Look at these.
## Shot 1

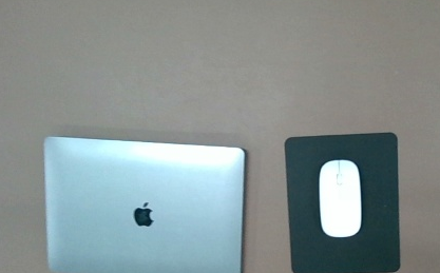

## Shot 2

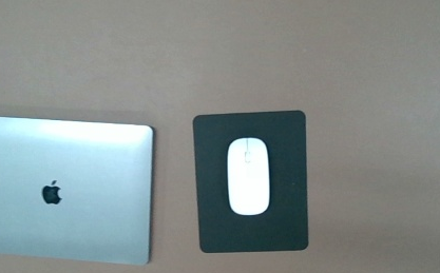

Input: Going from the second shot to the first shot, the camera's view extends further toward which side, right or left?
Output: left
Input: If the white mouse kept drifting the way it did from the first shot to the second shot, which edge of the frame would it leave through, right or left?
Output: left
